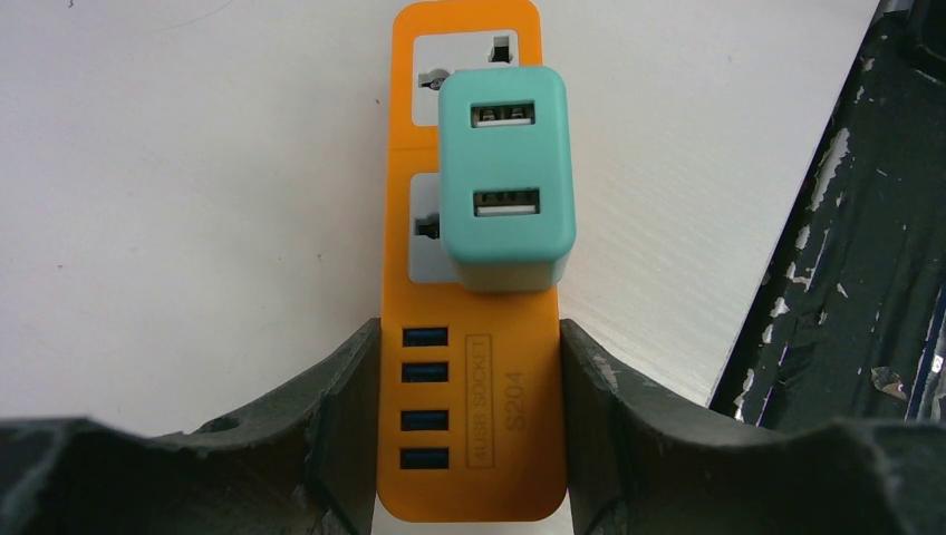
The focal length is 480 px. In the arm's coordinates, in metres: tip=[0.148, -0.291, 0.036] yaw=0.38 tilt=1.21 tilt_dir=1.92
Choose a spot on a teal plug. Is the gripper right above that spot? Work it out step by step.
Teal plug: pixel (504, 172)
Spot straight below the gripper: (474, 329)
Offset right in the picture: about 0.002 m
Offset up in the picture: about 0.015 m
Picture right, in the arm's axes = (cos(yaw), sin(yaw)) = (cos(0.38), sin(0.38)) = (0.929, 0.371)
Picture up, in the arm's axes = (-sin(yaw), cos(yaw)) = (-0.371, 0.929)
Move = offset right * picture right + offset up * picture up = 0.002 * (0.929, 0.371) + 0.015 * (-0.371, 0.929) = (-0.004, 0.015) m
Target = tip + move = (0.148, -0.291) + (-0.004, 0.015) = (0.144, -0.276) m
Distance to move = sqrt((-0.004)^2 + 0.015^2) = 0.016 m
Lined up (within 0.02 m)? 0.016 < 0.02, so yes
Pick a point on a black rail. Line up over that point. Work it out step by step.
Black rail: pixel (871, 223)
Spot straight below the gripper: (474, 329)
Offset right in the picture: about 0.170 m
Offset up in the picture: about 0.051 m
Picture right, in the arm's axes = (cos(yaw), sin(yaw)) = (cos(0.38), sin(0.38)) = (0.929, 0.371)
Picture up, in the arm's axes = (-sin(yaw), cos(yaw)) = (-0.371, 0.929)
Move = offset right * picture right + offset up * picture up = 0.170 * (0.929, 0.371) + 0.051 * (-0.371, 0.929) = (0.139, 0.110) m
Target = tip + move = (0.148, -0.291) + (0.139, 0.110) = (0.287, -0.181) m
Distance to move = sqrt(0.139^2 + 0.110^2) = 0.177 m
Lined up to begin with (within 0.02 m)? 0.177 >= 0.02, so no
